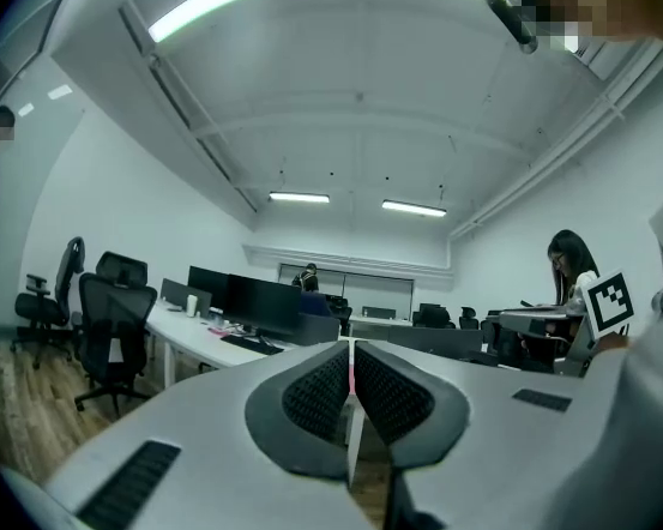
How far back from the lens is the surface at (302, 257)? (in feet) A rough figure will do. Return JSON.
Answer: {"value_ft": 14}
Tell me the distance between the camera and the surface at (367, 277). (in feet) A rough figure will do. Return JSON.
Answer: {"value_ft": 15}
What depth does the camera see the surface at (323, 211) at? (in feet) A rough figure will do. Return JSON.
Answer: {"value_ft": 15}
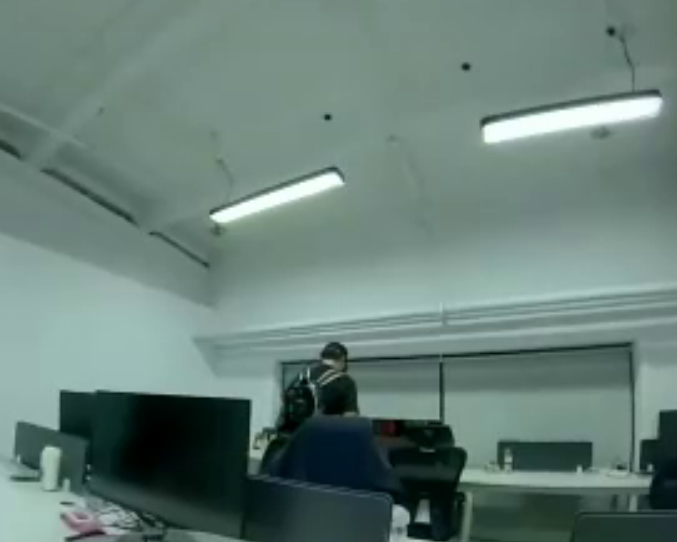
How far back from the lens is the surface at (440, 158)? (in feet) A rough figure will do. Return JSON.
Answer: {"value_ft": 12}
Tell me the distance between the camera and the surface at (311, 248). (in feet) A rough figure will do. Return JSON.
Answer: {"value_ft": 15}
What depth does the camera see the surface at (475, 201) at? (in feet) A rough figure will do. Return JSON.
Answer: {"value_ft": 13}
